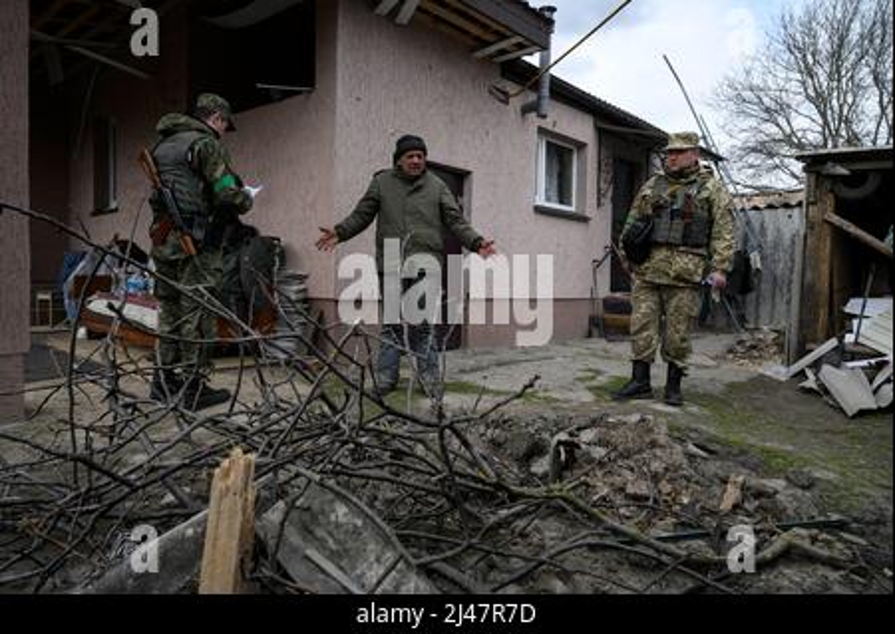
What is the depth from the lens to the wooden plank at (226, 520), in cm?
165.4
